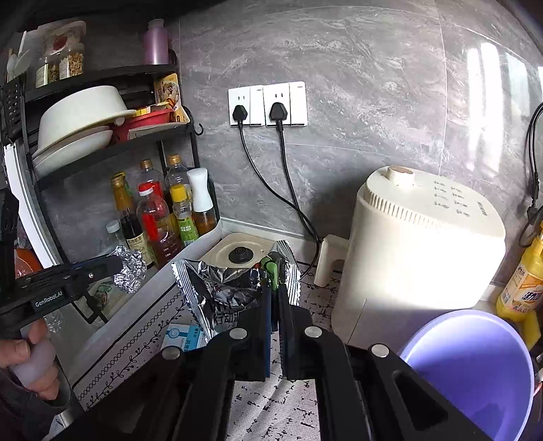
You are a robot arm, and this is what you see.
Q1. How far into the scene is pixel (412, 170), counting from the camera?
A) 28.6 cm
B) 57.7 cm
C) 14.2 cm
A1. A)

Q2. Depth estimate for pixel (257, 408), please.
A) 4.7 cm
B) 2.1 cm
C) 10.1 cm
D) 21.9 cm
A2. D)

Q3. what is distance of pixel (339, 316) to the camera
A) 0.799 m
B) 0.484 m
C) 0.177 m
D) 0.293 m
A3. D)

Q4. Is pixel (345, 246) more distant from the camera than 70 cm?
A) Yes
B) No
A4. B)

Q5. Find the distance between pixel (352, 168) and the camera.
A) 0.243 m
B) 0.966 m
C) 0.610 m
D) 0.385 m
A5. D)

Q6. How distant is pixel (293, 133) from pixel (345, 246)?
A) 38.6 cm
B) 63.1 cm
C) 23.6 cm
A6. C)

